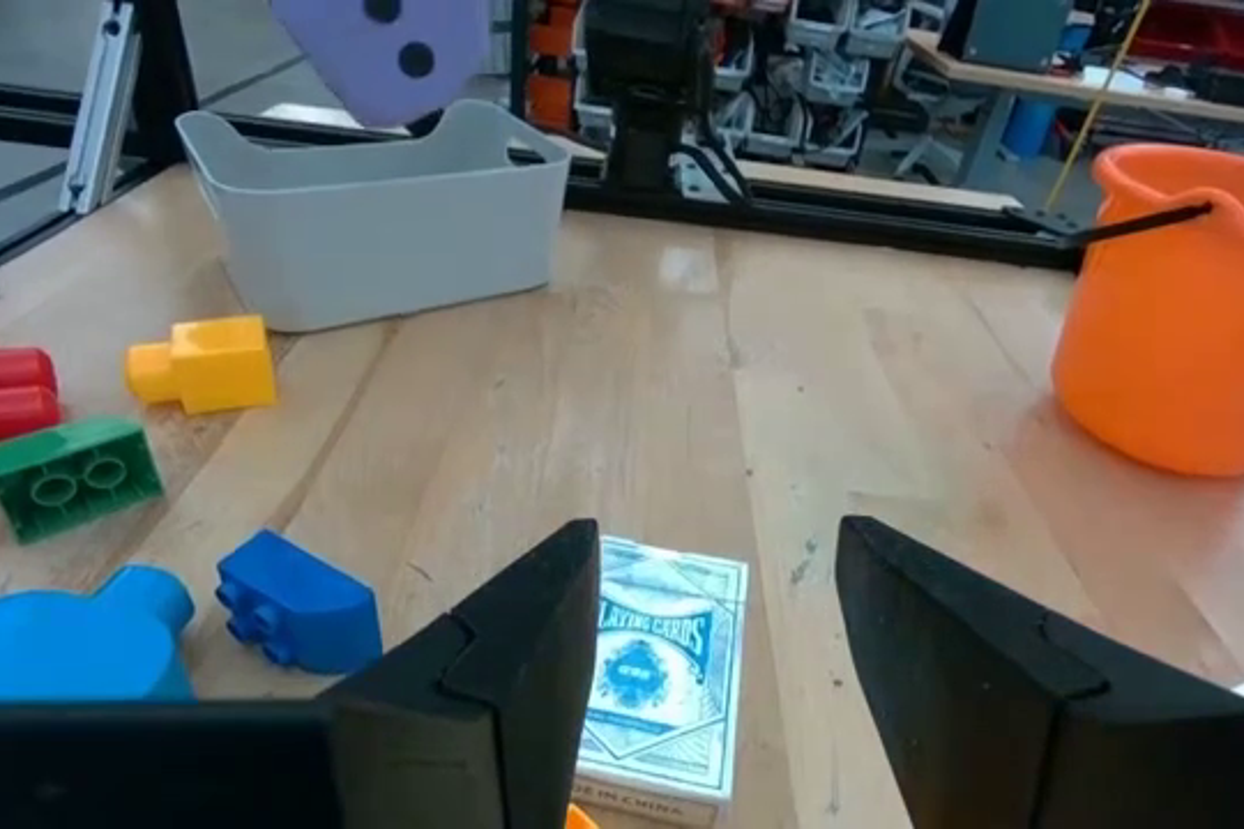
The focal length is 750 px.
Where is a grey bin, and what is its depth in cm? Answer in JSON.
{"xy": [381, 229], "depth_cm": 38.1}
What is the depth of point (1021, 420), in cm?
41.6
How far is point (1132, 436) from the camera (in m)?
0.383
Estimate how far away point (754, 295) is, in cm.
50.3
